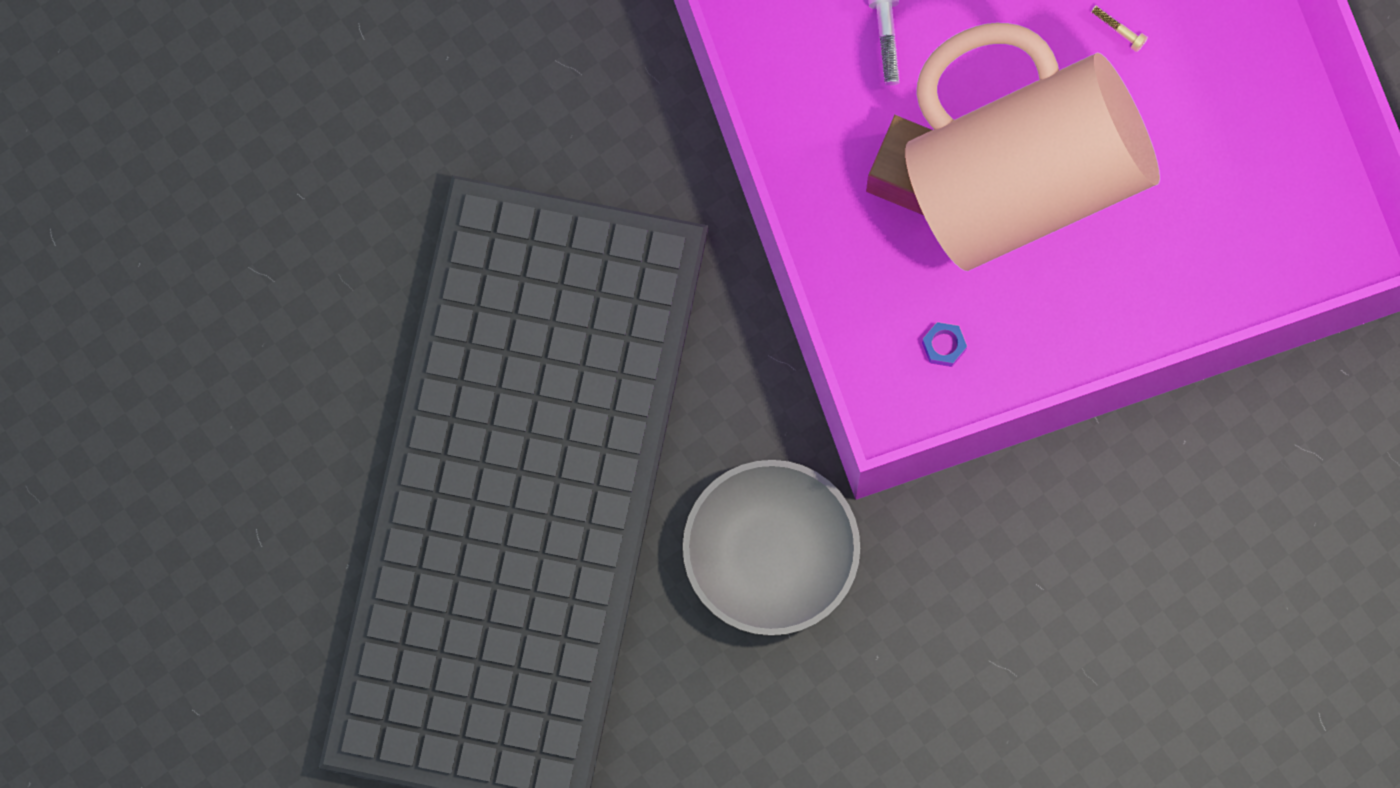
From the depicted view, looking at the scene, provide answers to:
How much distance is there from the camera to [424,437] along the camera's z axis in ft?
6.05

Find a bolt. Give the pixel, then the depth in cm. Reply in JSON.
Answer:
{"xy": [1121, 29], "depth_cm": 189.1}

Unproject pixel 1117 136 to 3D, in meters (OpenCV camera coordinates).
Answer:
(0.194, -0.120, 1.756)

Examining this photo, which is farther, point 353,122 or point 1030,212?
point 353,122

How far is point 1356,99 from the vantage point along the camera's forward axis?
1853 millimetres

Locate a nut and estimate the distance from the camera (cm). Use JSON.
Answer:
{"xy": [953, 333], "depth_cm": 185.9}

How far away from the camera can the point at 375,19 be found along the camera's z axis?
6.256 feet

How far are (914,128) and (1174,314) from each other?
0.16m

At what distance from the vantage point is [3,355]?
73.75 inches

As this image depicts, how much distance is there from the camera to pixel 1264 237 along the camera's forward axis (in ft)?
6.16

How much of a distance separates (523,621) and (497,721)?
0.05m

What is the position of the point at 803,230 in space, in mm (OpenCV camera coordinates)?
(52, -81, 1879)

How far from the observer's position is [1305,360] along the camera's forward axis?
1.87 m

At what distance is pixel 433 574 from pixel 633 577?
0.10 metres

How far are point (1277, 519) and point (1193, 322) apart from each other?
10.6 cm

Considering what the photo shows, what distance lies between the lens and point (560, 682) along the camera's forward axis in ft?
5.97

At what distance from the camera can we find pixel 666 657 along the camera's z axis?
1839 mm
